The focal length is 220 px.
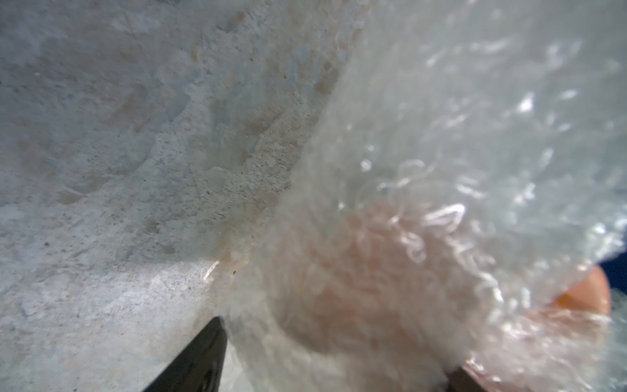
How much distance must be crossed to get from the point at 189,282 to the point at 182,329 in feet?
0.10

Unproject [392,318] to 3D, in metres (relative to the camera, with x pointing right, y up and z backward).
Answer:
(0.042, -0.057, -0.112)

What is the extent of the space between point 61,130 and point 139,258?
0.207 ft

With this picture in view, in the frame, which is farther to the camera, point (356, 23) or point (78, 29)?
point (356, 23)

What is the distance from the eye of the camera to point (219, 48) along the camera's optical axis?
106 mm

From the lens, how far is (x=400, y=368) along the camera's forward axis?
93 mm

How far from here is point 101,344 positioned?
0.386 feet

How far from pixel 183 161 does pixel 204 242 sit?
0.04 m

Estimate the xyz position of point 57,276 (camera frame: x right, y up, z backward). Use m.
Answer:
(-0.121, -0.035, -0.105)

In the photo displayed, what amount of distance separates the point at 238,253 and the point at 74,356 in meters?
0.10

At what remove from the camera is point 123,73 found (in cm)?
9.7

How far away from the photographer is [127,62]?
0.10 metres

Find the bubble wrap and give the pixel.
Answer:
[475,136]

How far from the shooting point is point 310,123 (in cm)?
12.7

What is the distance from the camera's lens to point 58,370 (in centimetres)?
11.4

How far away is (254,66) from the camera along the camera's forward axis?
11.2 cm

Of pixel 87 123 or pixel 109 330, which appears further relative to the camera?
pixel 109 330
